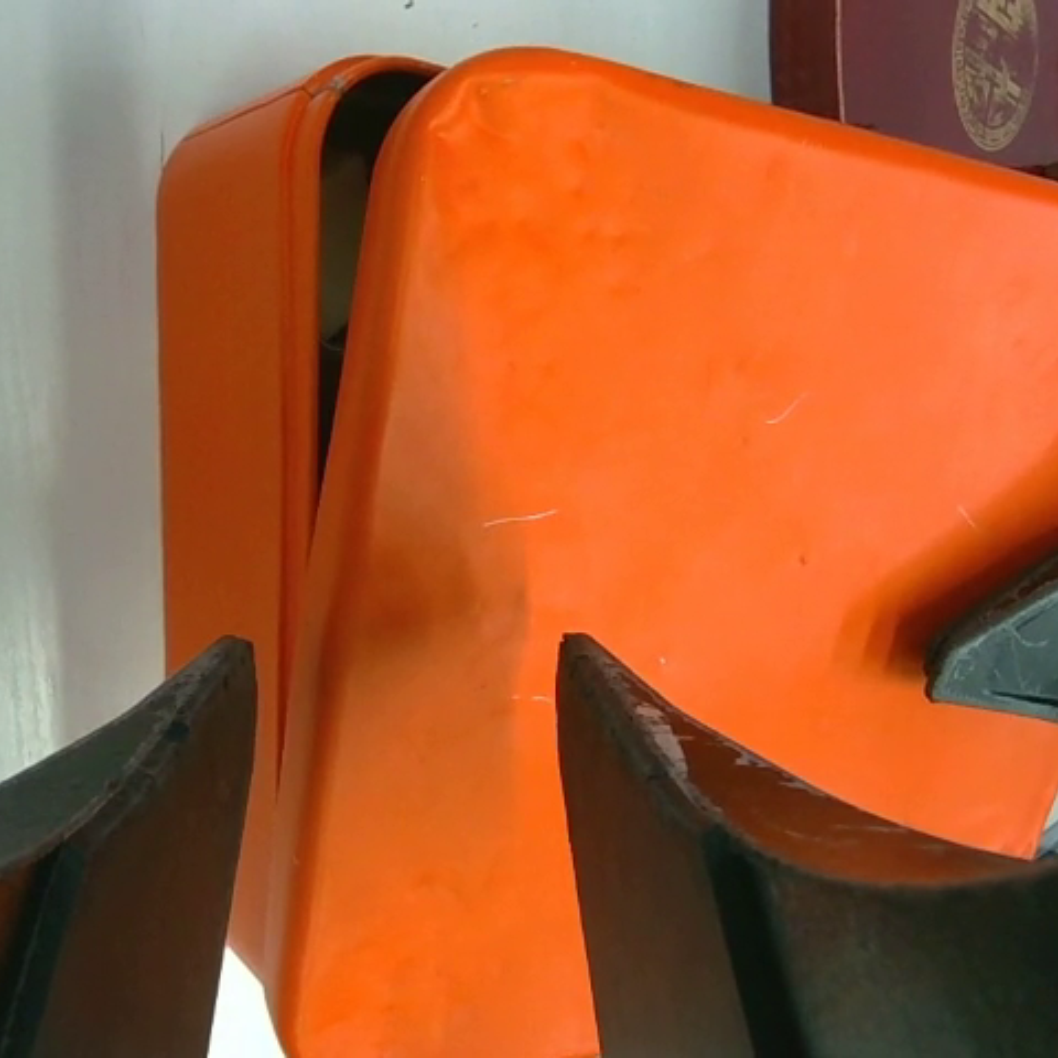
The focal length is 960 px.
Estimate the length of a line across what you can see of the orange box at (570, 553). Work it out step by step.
Physical size: about 17.9 cm
Edge pixels: (166, 553), (1043, 553)
Size in the image = 1043 - 166 = 877 px
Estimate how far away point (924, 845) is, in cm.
7.0
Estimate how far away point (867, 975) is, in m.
0.051
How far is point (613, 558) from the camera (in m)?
0.158
